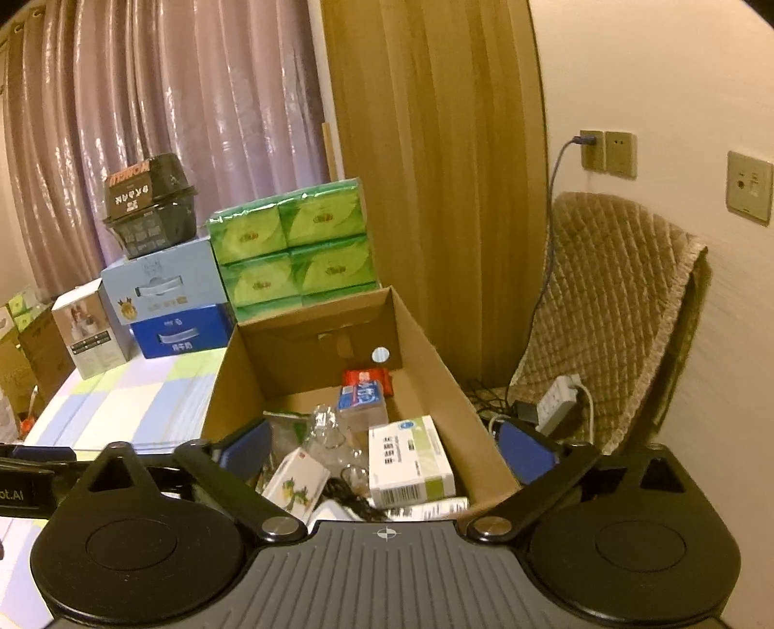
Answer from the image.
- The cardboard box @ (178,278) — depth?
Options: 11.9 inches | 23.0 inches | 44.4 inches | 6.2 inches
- 23.0 inches
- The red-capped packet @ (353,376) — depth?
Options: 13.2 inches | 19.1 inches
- 19.1 inches
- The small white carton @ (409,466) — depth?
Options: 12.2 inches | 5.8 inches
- 12.2 inches
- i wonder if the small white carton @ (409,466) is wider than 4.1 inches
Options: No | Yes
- No
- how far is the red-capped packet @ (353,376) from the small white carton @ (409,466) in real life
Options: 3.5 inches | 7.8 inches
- 7.8 inches
